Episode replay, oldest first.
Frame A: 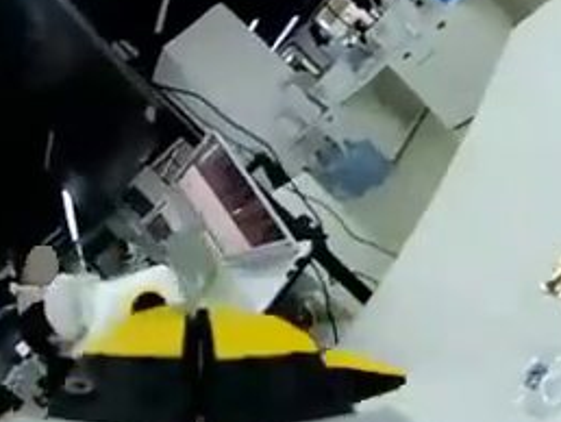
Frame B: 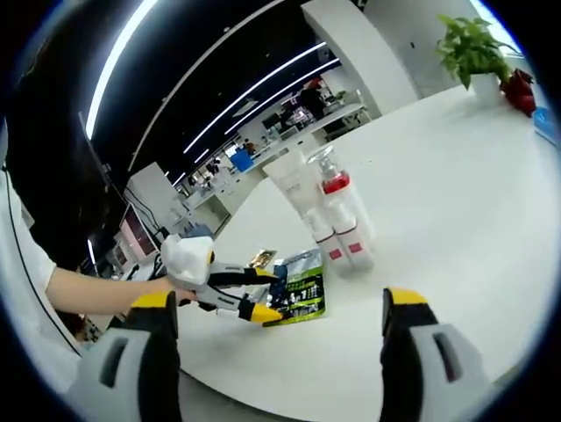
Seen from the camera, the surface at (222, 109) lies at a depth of 162.2 inches.
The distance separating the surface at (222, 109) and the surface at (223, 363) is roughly 198.4 inches.
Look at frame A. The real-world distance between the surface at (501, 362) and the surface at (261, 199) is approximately 17.9 inches.
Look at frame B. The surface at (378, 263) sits 9.0 inches from the camera.
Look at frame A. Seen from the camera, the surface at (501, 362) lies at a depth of 15.3 inches.
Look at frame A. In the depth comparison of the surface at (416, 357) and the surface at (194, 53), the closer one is the surface at (416, 357).
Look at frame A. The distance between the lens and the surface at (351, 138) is 153.3 inches.
